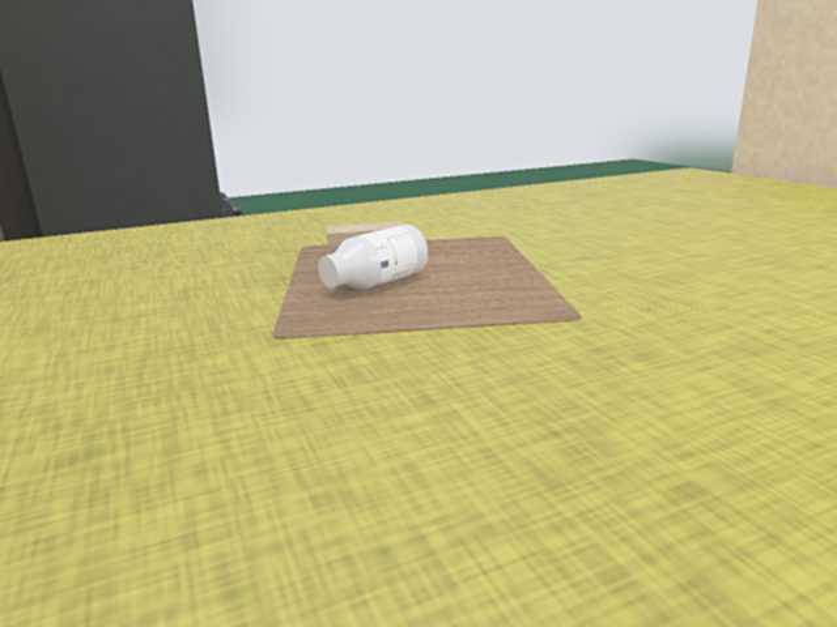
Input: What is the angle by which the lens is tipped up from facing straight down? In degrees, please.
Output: 69°.
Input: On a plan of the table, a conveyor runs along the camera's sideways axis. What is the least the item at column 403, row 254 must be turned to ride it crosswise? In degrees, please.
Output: 46°.
